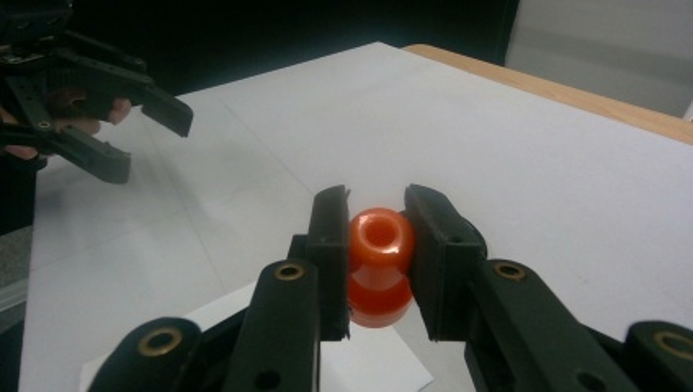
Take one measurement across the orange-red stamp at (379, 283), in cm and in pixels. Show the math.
Physical size ≈ 3.4 cm
Opposite edges: (378, 327), (382, 208)
Size in pixels = sqrt((382 - 378)^2 + (327 - 208)^2) = 119 px
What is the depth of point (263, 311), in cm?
5.9
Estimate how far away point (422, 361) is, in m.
0.177
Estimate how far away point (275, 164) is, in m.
0.329
